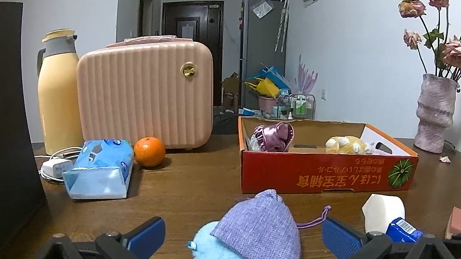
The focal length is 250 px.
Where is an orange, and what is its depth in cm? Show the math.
Pixel: (149, 152)
Edges: (147, 136), (152, 168)
Span in the image = √((152 − 147)² + (168 − 136)²) = 32 px
True span ≈ 6.1 cm
Distance from the camera = focal length × true span / span in the image = 250 × 6.1 / 32 = 47.7 cm
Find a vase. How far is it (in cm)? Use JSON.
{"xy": [435, 112], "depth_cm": 56.7}
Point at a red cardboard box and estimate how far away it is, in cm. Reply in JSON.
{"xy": [328, 176], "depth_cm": 37.4}
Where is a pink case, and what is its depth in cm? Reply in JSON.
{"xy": [143, 93], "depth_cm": 46.5}
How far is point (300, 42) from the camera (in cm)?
237.6
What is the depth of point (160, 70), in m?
0.453
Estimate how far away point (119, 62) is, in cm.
43.0
